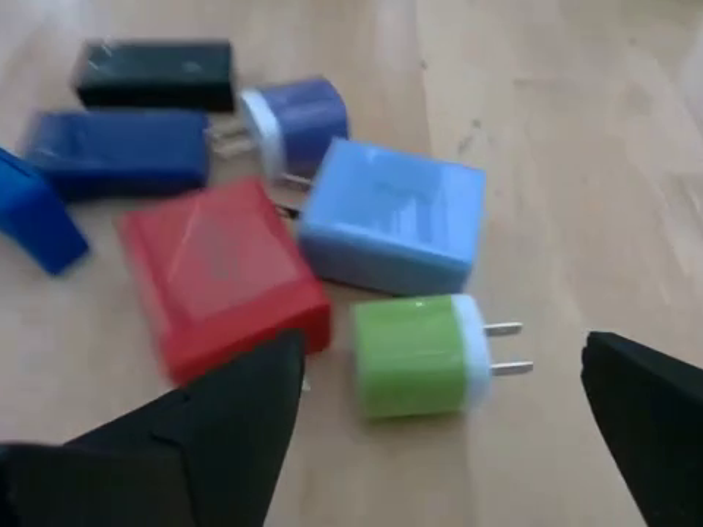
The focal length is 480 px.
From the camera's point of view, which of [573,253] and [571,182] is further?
[571,182]

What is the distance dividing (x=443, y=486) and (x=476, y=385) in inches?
1.26

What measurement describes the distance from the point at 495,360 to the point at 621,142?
139 mm

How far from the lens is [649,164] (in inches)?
8.11

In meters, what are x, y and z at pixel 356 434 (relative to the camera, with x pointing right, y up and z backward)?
(0.002, -0.049, -0.135)

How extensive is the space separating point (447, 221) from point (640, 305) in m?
0.08

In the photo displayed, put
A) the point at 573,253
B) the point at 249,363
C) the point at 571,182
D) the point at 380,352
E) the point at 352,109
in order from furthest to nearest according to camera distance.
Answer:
the point at 352,109
the point at 571,182
the point at 573,253
the point at 380,352
the point at 249,363

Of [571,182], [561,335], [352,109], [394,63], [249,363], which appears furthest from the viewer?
[394,63]

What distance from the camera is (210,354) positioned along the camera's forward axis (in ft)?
0.40

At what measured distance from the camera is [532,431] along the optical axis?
5.33 inches

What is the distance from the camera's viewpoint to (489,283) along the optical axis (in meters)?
0.17

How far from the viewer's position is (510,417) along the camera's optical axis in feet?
0.45

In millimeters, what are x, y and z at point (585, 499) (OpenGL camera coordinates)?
(65, -66, -124)

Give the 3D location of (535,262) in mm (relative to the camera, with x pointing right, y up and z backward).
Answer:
(69, 0, -172)

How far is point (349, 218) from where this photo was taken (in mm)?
146

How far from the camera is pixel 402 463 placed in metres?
0.13

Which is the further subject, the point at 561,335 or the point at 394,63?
the point at 394,63

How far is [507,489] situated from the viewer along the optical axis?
0.414ft

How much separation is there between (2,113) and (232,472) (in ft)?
0.69

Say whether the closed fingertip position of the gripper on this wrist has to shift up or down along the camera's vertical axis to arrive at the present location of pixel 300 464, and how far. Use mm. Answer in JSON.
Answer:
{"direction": "down", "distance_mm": 36}

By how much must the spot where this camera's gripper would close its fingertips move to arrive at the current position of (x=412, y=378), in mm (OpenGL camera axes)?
(-5, -9, -10)

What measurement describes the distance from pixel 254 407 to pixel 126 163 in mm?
127

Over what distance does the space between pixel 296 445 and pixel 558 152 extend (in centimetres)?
16.7

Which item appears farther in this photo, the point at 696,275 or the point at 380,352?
the point at 696,275

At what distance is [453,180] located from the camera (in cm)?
15.6

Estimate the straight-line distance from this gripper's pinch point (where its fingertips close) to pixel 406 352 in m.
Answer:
0.01

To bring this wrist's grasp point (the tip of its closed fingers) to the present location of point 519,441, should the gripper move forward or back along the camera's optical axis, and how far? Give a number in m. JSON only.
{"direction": "forward", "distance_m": 0.026}
